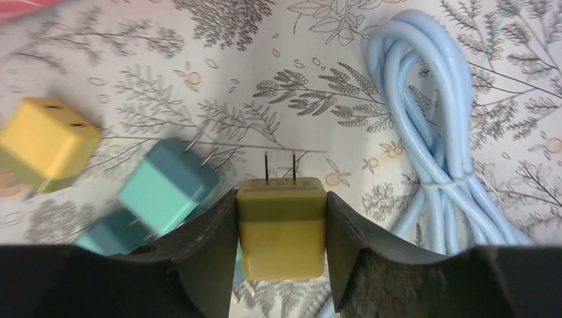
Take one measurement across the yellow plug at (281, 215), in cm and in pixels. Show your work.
Actual size ≈ 4.9 cm
Edges: (281, 178), (281, 279)
Apparent size = 279 - 178 = 101 px
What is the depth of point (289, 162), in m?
0.184
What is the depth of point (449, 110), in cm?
13.6
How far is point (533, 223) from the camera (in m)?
0.181
